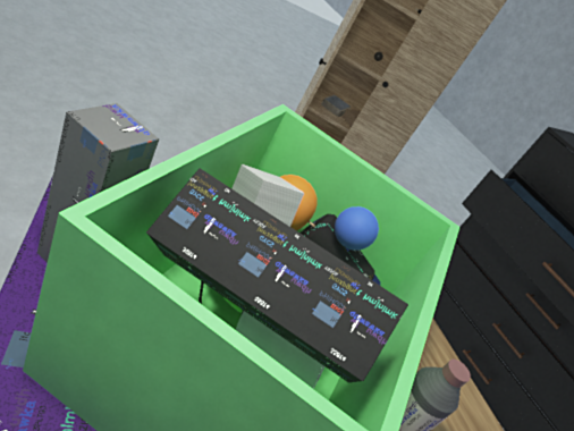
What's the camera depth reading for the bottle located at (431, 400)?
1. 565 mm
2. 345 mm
1.
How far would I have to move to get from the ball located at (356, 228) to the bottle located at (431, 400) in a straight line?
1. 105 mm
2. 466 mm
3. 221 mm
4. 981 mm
3.
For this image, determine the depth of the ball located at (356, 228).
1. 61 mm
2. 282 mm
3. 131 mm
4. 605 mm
4.
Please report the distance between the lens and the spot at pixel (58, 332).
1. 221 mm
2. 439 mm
2.
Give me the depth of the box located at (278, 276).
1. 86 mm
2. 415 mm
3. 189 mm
2.
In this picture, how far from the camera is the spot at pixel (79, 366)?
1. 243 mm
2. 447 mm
2.
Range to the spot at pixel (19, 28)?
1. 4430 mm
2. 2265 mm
2.
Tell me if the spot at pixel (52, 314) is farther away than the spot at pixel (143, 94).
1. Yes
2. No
2.
